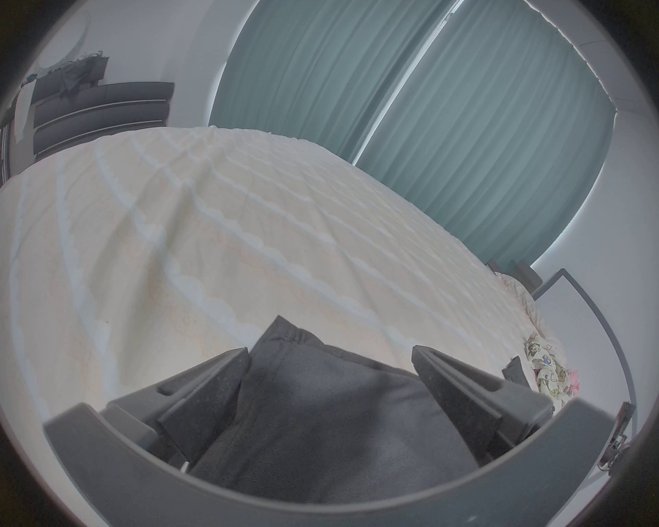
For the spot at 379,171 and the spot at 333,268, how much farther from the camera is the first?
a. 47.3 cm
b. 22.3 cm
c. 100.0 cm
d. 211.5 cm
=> c. 100.0 cm
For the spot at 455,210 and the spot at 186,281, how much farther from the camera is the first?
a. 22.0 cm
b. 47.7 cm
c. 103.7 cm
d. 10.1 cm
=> c. 103.7 cm
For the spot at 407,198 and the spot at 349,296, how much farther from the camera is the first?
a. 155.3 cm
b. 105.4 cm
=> b. 105.4 cm
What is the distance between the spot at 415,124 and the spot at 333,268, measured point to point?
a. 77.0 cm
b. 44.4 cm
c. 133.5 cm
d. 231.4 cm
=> c. 133.5 cm
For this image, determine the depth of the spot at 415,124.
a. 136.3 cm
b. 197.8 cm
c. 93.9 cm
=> c. 93.9 cm
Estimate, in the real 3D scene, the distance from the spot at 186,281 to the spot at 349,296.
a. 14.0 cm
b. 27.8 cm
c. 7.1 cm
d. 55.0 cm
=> a. 14.0 cm
